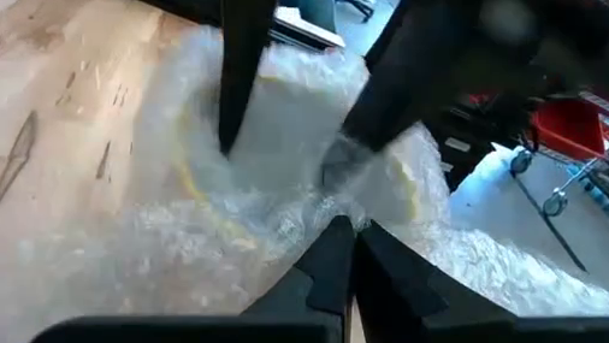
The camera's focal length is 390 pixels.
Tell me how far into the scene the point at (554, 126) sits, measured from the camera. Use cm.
Around 196.1 cm.
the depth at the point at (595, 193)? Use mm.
Around 2768 mm.
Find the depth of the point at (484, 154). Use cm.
Around 55.6 cm.
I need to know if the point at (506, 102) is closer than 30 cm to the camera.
Nope.
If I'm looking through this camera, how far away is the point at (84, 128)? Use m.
Around 0.235 m.
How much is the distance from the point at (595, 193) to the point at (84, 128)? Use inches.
Around 134.1 in.
